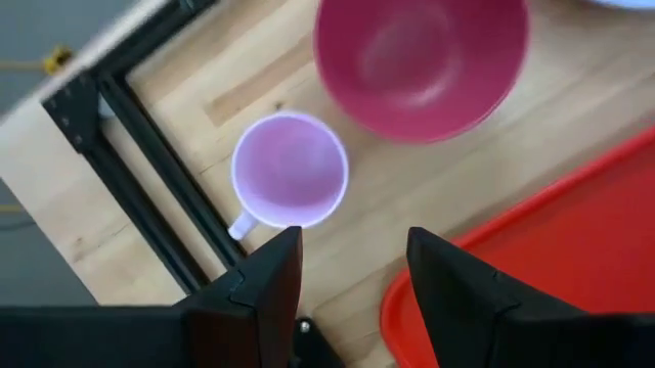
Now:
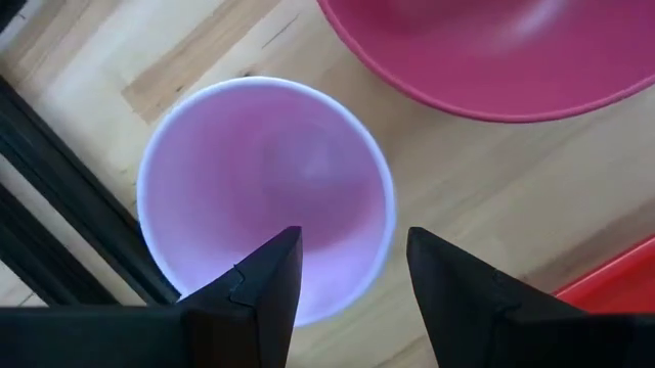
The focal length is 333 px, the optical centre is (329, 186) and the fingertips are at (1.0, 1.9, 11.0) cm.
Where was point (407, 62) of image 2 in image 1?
[366, 111]
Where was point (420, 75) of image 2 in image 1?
[371, 118]
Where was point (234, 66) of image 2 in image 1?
[272, 100]
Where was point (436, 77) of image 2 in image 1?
[380, 119]
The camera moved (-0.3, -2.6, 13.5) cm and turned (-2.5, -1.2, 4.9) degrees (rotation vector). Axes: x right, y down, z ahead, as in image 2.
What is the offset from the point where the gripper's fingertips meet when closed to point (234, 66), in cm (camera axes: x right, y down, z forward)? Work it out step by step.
Match in image 1: (272, 100)
Lens distortion: small
Corrected for the turn = (272, 100) rotated by (2.5, 1.2, -4.9) degrees = (271, 90)
Disparity in x = 271 - 234 = 37 px
Pixels from centre = 271 - 329 = -58 px
Depth = (focal length · move right - pixels from centre · move ahead) / disparity = (333 · (-0.3) - (-58) · 13.5) / 37 = (-99.9 - (-783)) / 37 = 683.1 / 37 = 18.5 cm
Right of the camera = (x - centre x) · depth / focal length = (234 - 329) · 18.5 / 333 = -5.3 cm
Down from the camera = (y - centre y) · depth / focal length = (66 - 186) · 18.5 / 333 = -6.7 cm
From the fingertips = (right, down, depth) - fingertips = (-5.3, -6.7, 18.5) - (1.0, 1.9, 11.0) = (-6.3, -8.6, 7.5) cm
Between the fingers? no
